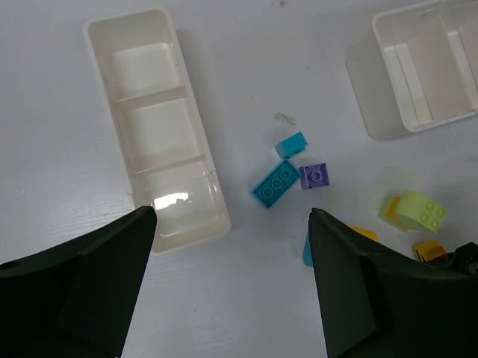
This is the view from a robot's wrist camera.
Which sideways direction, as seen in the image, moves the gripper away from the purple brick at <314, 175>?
left
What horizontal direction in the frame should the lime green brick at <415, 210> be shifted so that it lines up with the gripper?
left
